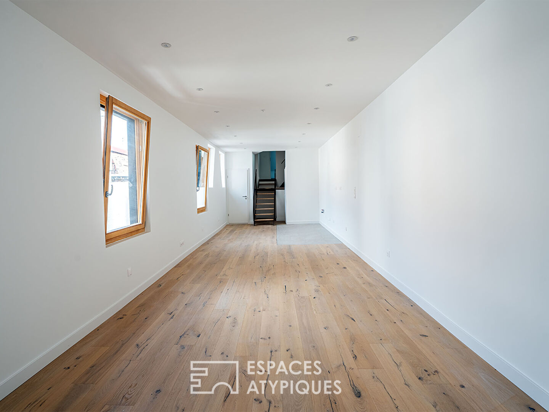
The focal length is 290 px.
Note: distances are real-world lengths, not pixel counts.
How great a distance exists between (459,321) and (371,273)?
1.86m

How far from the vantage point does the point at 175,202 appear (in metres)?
4.97

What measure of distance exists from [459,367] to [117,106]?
3970mm

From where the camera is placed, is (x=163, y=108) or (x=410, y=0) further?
(x=163, y=108)

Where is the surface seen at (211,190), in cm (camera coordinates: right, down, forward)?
(-175, -43, 804)

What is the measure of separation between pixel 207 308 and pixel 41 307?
1508 millimetres

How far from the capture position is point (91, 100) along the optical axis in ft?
9.09

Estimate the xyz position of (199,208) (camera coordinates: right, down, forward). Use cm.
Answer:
(-178, 7, 684)

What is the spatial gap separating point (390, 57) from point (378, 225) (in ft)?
7.67

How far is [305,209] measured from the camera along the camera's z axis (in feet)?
34.0

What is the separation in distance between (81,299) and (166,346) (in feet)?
2.94

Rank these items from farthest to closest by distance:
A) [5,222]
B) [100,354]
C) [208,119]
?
[208,119] > [100,354] > [5,222]

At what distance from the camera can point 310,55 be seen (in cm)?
286

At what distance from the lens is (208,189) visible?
7752 mm

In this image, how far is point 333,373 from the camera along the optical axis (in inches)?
80.4

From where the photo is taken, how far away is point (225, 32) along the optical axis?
7.92 feet

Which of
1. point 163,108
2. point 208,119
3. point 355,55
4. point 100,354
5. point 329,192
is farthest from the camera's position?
point 329,192

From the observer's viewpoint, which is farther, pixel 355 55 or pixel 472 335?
pixel 355 55

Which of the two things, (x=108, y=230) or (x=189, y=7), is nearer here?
(x=189, y=7)

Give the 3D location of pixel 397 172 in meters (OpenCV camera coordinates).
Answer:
(1.51, -0.41, 3.66)

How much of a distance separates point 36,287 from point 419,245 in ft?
11.3

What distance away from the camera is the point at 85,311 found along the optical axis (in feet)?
8.55

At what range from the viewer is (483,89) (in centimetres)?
219
